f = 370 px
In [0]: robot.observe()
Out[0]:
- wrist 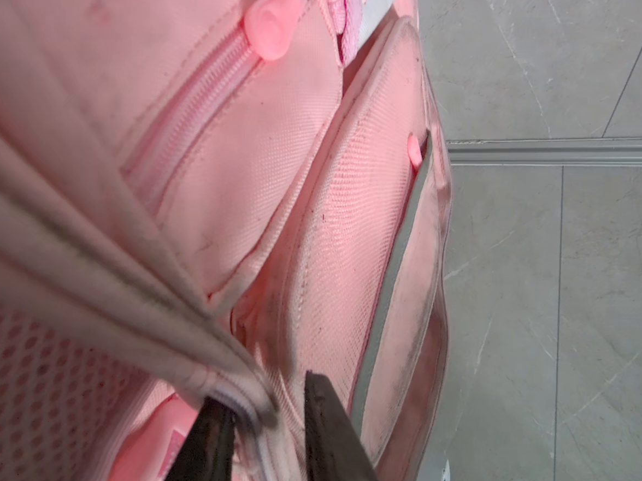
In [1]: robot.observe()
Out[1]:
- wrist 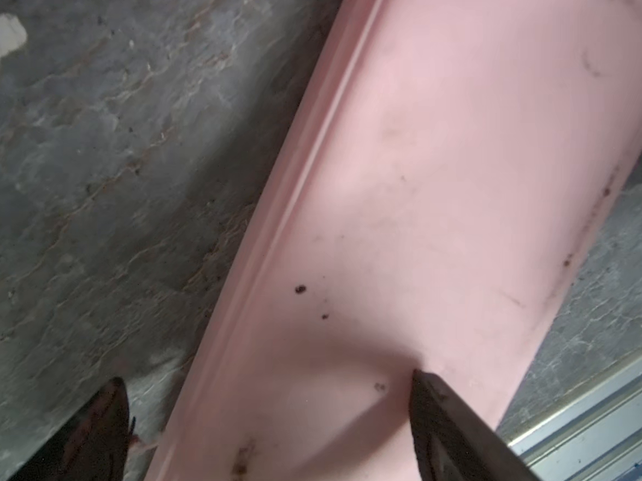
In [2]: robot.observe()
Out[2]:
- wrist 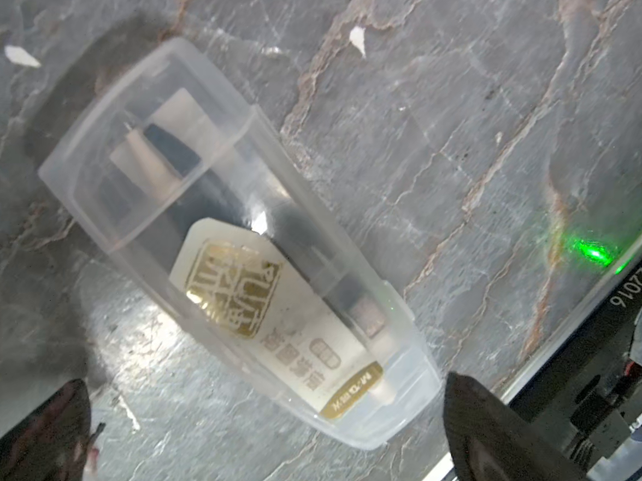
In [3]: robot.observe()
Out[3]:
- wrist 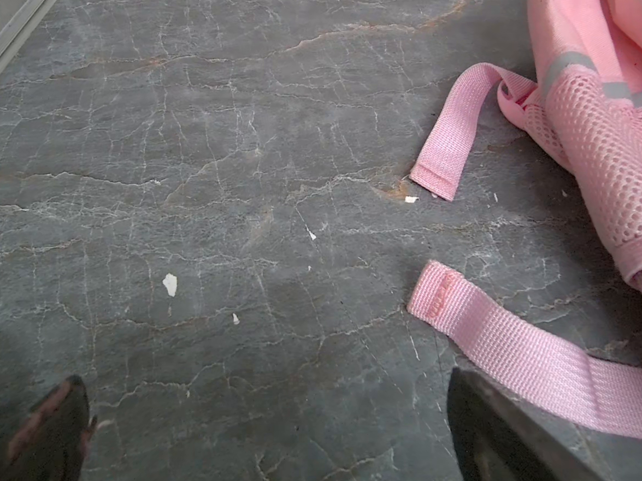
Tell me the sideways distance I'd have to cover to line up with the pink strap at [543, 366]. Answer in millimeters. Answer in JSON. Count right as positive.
{"right_mm": 99}
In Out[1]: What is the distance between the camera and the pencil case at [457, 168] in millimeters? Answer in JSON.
{"value_mm": 82}
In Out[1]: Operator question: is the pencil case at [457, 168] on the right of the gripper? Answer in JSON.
{"value": true}
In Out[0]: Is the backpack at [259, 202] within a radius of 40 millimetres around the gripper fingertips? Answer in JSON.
{"value": false}
